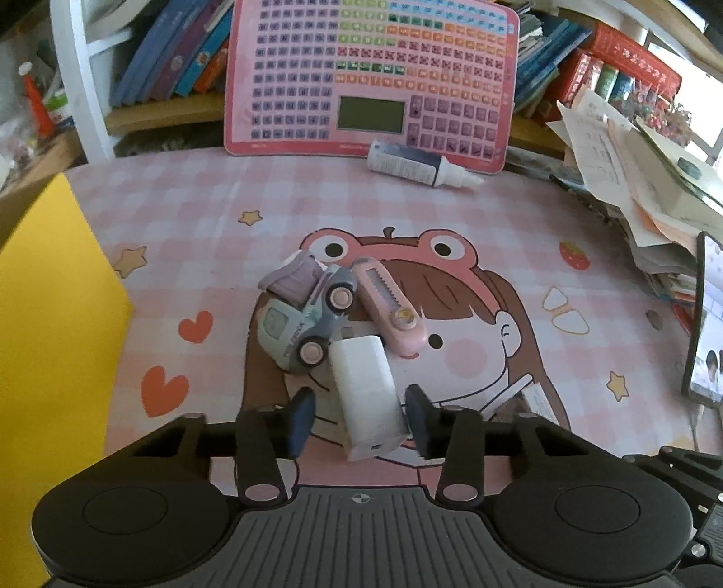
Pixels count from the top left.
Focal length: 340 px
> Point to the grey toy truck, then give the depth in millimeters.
(x=307, y=311), 159 mm
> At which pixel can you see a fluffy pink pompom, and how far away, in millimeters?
No fluffy pink pompom in view, so I can't say.
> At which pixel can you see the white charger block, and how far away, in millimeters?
(x=368, y=398), 142 mm
